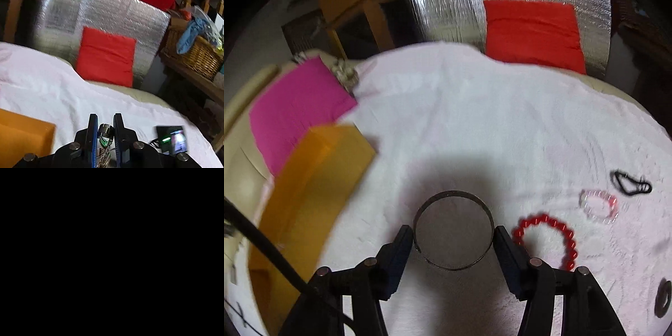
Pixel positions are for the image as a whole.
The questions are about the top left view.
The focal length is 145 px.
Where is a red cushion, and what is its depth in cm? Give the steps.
Pixel: (108, 55)
Edges: (78, 51), (133, 63)
Span in the image = √((133 − 78)² + (63 − 51)²) = 56 px
Actual span ≈ 39.1 cm
Depth = focal length × actual span / span in the image = 145 × 39.1 / 56 = 101.2 cm
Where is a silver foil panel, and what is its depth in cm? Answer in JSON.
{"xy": [103, 12], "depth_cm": 96.5}
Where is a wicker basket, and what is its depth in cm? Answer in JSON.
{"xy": [195, 55], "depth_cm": 73.0}
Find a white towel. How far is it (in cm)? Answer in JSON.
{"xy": [56, 88], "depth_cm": 58.2}
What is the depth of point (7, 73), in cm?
52.8
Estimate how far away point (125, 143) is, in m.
0.083
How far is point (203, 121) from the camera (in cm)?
80.7
